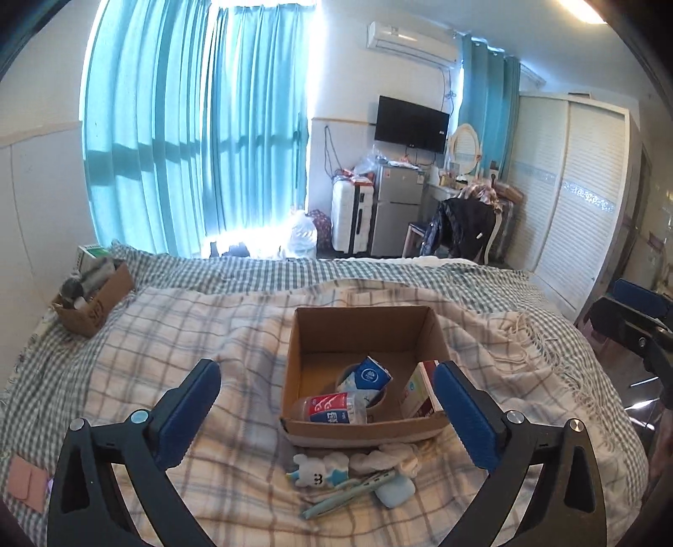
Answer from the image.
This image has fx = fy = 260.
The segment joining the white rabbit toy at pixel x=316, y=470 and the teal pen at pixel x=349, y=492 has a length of 5 cm.
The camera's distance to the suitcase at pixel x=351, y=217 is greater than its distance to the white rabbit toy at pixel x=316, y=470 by 177 cm.
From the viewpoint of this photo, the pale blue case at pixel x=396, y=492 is 25 cm away.
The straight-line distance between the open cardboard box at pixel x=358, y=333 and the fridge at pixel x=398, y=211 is 188 cm.
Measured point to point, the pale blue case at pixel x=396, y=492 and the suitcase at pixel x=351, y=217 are 197 cm apart.
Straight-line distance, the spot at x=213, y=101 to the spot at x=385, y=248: 207 cm.
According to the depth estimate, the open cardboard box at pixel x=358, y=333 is 43 cm from the camera.
